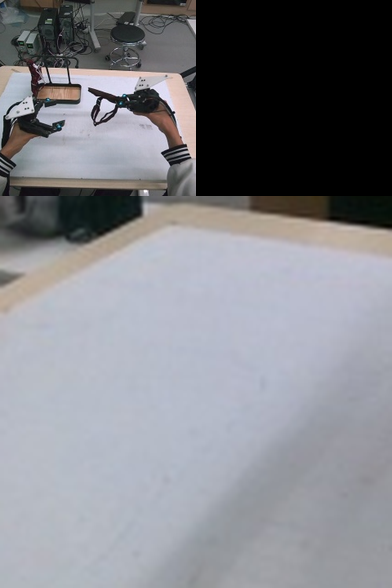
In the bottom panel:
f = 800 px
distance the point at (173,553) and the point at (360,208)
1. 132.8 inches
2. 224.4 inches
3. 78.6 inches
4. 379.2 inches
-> 3.
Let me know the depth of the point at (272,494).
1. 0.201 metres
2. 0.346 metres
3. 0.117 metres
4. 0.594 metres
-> 2.
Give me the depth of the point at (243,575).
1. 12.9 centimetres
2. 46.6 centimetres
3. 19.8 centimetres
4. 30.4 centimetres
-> 4.
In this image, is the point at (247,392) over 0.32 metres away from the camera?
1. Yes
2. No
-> 1.
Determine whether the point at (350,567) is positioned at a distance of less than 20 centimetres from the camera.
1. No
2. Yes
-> 1.
